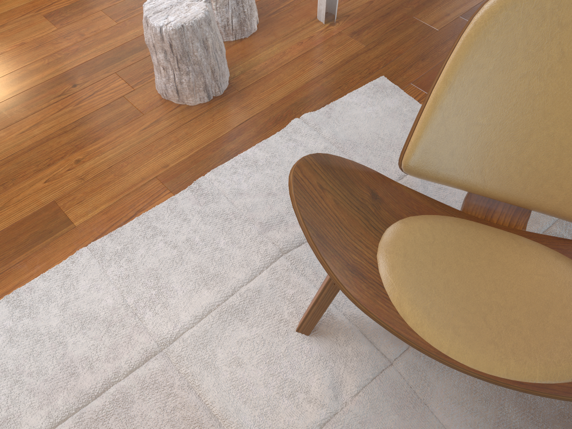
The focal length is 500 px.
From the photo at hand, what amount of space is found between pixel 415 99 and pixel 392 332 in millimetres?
1220

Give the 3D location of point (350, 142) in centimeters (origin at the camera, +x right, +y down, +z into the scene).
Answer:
(23, -26, 178)

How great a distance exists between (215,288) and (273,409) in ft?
1.23

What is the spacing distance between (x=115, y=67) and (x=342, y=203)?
1.39 metres

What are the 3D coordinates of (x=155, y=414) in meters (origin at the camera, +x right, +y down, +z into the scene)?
(-0.33, 0.50, 1.24)

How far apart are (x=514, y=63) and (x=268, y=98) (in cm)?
99

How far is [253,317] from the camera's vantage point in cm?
139

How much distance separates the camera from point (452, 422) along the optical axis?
48.1 inches

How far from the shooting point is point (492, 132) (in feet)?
3.97

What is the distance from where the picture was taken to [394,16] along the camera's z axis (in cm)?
227

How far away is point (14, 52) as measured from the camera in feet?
6.86

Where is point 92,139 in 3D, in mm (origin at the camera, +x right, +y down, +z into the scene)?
(-702, -272, 1797)

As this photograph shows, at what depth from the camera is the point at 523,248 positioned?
1196mm

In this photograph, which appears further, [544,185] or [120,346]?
[120,346]

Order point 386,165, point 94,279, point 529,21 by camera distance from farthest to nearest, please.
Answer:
1. point 386,165
2. point 94,279
3. point 529,21

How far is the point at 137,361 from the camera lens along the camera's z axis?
1.30 m

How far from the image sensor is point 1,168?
1.71 m

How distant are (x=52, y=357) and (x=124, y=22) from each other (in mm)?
1546

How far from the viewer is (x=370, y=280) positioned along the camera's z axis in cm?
102

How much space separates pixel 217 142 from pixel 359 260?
3.06 feet

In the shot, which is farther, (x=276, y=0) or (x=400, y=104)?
(x=276, y=0)

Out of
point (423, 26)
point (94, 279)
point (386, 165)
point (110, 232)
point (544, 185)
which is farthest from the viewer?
point (423, 26)

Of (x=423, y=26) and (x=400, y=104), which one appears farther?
(x=423, y=26)
